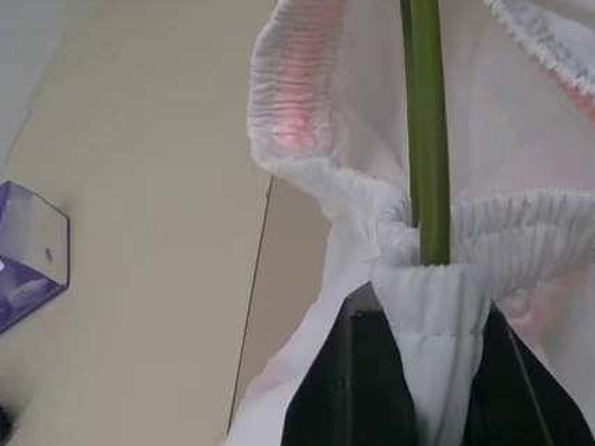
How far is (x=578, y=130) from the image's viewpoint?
0.104m

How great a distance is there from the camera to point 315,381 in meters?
0.063

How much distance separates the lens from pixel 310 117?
0.408 ft

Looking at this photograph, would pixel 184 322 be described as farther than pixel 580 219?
Yes

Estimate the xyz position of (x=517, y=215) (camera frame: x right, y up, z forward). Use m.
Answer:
(0.032, 0.001, 0.077)

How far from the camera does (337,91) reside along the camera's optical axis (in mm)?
126

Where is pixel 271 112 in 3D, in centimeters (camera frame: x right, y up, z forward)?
(-0.6, 2.4, 12.4)

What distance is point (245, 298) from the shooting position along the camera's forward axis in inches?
12.86

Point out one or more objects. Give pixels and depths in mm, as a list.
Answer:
- bunched waistband (328, 70): 125 mm

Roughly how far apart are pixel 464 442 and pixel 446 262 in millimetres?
22

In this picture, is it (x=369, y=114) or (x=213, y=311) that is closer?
(x=369, y=114)

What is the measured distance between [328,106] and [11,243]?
37.0cm

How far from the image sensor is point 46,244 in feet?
1.482

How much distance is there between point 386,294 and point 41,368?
398 millimetres

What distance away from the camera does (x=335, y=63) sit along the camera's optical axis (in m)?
0.125

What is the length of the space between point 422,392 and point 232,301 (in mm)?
278

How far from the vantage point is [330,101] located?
0.412ft

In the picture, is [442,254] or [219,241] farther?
[219,241]
